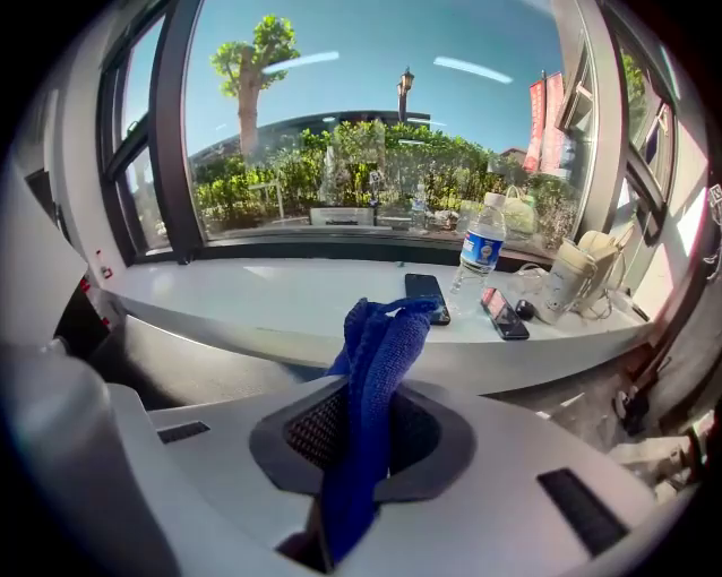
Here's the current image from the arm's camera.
Checking: how far is the point at (326, 265) from my camera right now?
A: 24.2 cm B: 49.2 cm
Answer: B
Distance of the point at (406, 278) from the lens?
A: 41.9 cm B: 83.2 cm
Answer: A
how much further back is the point at (257, 243) compared to the point at (488, 196)
A: 31.1 cm B: 14.1 cm
Answer: A
